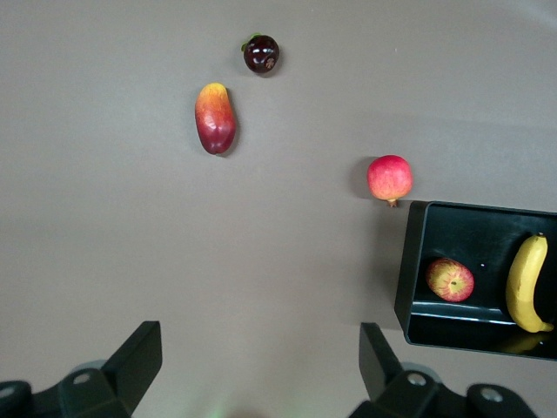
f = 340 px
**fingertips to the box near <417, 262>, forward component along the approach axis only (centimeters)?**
roughly 37.6 cm

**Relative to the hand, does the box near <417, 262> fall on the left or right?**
right

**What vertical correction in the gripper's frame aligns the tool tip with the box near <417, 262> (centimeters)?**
5.1 cm down

